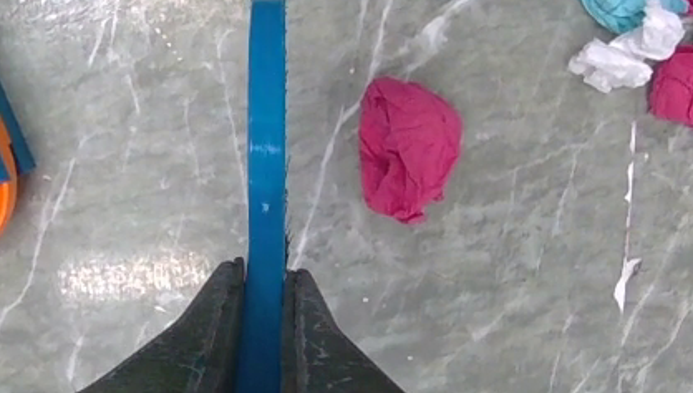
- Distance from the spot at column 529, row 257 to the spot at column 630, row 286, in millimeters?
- It's about 64 mm.
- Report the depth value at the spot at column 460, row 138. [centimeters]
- The depth is 36.3 cm.
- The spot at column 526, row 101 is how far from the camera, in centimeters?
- 39.2 cm, roughly.
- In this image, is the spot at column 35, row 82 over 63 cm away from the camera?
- No.
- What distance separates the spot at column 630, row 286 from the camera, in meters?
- Maybe 0.421 m.
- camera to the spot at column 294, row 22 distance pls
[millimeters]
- That's 367 mm.
